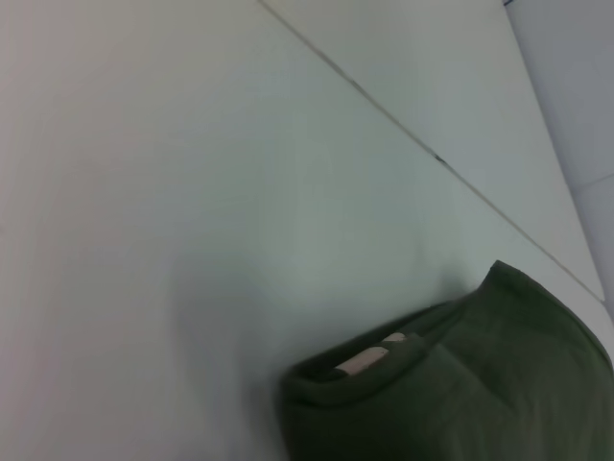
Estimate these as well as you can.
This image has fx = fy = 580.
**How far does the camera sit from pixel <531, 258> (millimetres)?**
534

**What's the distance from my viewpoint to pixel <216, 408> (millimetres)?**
173

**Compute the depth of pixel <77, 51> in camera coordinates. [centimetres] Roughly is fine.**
18

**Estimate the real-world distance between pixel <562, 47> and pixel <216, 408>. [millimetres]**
934

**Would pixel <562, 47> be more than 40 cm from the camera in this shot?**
Yes.

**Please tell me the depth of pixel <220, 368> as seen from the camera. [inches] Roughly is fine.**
7

